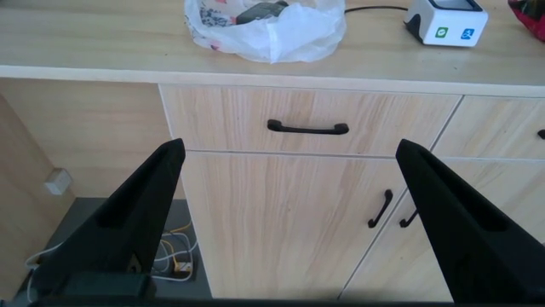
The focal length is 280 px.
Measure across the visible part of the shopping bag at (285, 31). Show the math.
Real size: about 24.1 cm
Opposite edges: (190, 31), (345, 31)
Size in pixels = 345 - 190 = 155 px
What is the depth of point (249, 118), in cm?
44.9
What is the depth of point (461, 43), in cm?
49.8
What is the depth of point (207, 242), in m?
0.718
